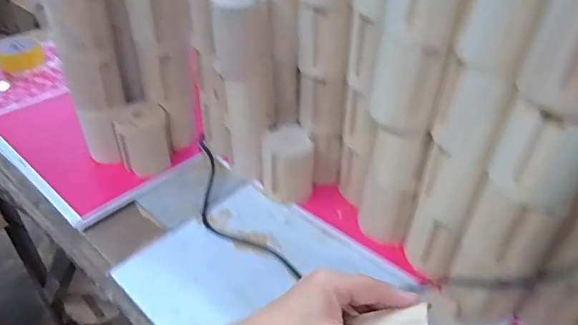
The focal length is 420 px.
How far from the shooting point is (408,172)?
522 millimetres

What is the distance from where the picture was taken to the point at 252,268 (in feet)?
1.865

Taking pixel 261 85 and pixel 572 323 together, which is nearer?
pixel 572 323

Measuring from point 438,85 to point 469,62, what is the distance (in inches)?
2.21

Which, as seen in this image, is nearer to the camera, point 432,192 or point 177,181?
point 432,192

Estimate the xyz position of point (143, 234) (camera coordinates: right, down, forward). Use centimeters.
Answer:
(-22.4, 11.1, 63.9)

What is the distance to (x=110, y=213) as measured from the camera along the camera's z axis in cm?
63.2

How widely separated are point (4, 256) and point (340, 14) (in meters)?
1.575

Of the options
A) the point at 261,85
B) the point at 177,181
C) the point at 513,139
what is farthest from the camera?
the point at 177,181

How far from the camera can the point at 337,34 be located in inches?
20.93

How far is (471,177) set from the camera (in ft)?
1.434

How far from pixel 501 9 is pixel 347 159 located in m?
0.323

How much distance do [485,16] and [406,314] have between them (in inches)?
10.23

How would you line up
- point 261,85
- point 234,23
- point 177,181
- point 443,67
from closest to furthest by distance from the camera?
1. point 443,67
2. point 234,23
3. point 261,85
4. point 177,181

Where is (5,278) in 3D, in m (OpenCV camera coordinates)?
(-0.933, 0.382, 1.367)

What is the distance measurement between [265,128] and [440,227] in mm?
290

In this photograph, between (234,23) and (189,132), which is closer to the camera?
(234,23)

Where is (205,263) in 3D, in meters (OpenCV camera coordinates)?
(-0.115, 0.139, 0.571)

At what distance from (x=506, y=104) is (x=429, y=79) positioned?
0.277 ft

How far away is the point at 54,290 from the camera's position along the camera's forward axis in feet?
2.987

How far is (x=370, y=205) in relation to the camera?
0.577m

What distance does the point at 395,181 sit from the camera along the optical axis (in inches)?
21.19

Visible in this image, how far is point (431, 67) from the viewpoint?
16.82 inches
